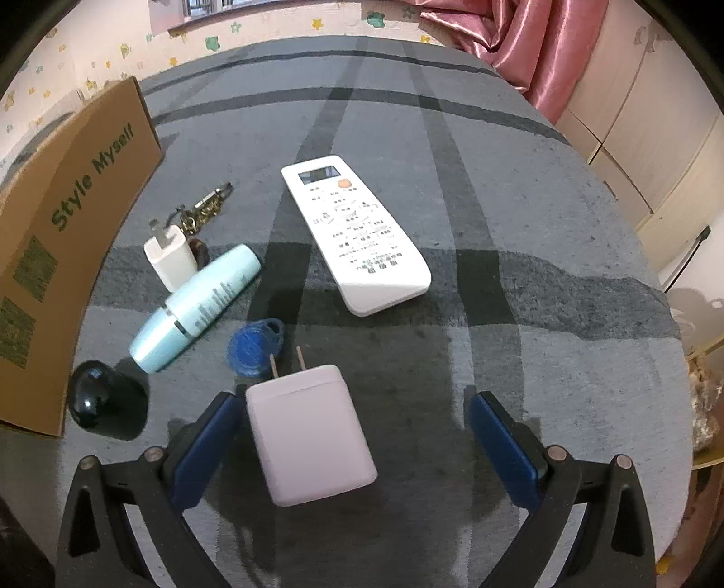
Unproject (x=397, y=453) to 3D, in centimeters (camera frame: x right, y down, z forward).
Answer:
(1.7, 6.0, 10.9)

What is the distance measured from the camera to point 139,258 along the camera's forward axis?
0.510 feet

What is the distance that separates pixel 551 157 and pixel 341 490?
0.378 metres

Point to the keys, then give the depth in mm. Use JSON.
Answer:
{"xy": [206, 210], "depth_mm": 175}

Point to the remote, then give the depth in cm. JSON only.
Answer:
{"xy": [357, 235], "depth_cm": 14.7}

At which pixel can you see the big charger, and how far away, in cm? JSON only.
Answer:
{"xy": [312, 438], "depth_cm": 9.5}

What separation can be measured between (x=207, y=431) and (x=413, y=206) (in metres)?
0.174

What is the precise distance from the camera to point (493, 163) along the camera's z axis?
213 millimetres

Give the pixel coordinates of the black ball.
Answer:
(91, 393)

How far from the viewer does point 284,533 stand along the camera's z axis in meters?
0.090

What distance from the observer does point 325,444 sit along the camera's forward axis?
0.094 m

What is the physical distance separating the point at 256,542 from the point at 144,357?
0.339 feet

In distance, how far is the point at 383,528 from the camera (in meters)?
0.093

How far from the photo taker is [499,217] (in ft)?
0.579

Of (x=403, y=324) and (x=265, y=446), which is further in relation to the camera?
(x=403, y=324)

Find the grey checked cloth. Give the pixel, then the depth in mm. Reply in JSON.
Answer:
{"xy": [520, 217], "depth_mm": 178}

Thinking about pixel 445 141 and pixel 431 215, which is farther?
pixel 445 141

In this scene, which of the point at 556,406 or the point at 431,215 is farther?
the point at 431,215

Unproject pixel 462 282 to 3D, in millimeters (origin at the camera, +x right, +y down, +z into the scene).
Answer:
(59, -17, 148)

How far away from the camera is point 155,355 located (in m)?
0.112

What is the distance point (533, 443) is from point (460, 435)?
0.046m

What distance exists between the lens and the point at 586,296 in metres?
0.147
